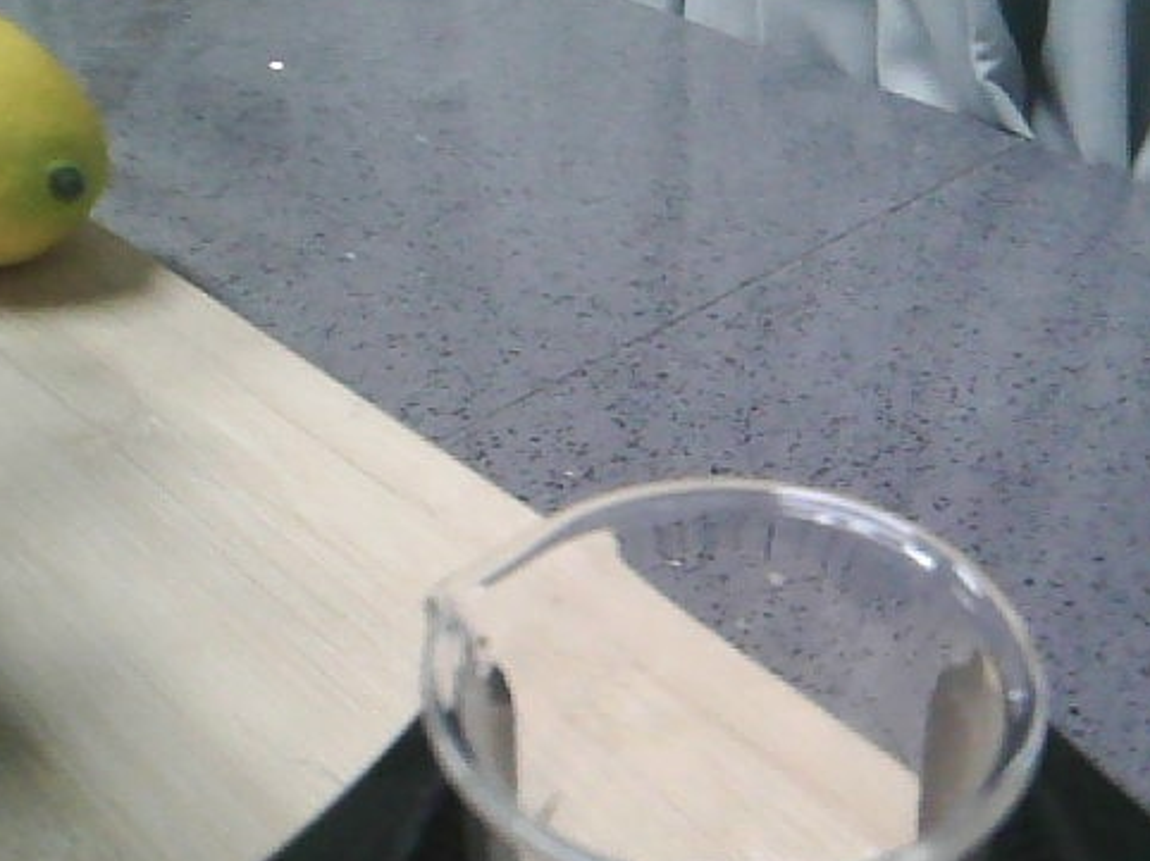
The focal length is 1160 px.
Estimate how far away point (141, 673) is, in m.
0.204
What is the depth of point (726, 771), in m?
0.146
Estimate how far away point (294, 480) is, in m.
0.249
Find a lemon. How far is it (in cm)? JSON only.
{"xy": [10, 134], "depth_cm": 27.1}
